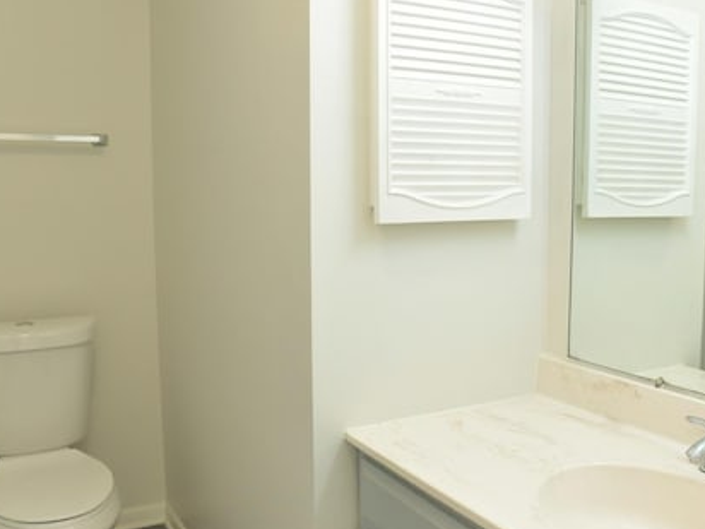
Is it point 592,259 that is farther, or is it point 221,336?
point 221,336

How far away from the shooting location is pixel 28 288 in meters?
2.68

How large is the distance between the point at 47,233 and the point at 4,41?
0.64 metres

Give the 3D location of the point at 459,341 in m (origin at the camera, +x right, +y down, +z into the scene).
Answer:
(0.26, 0.19, 1.80)

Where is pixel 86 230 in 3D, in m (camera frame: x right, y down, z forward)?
(-0.93, -0.12, 2.73)

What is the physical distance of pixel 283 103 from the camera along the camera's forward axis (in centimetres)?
169

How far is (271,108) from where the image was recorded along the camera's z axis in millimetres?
1758

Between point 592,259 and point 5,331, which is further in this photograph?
point 5,331

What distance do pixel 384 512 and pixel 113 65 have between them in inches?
75.3

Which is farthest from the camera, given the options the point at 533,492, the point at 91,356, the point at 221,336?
the point at 91,356

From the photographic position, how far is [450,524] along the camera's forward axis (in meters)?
1.35

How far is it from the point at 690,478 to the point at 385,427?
2.14ft

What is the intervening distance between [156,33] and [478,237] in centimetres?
153

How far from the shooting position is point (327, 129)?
158 cm

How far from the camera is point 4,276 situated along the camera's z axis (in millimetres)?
2640

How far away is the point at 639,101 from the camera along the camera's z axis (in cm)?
172

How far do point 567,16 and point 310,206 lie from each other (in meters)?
0.82

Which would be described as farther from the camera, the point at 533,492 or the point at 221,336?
the point at 221,336

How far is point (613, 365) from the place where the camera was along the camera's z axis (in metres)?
1.74

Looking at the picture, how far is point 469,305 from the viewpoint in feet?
5.91

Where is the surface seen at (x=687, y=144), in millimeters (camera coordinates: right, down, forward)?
(750, -269, 1628)

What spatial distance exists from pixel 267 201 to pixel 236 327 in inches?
16.7

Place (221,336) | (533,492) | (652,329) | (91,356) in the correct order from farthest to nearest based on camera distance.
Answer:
(91,356) > (221,336) > (652,329) > (533,492)
